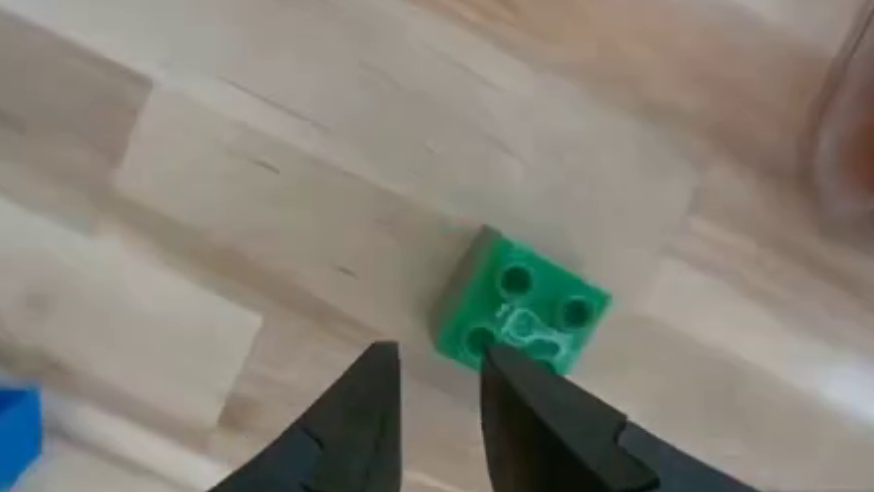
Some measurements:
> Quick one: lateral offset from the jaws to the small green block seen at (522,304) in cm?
right 2.2 centimetres
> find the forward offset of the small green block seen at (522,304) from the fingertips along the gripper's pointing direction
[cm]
4.6 centimetres
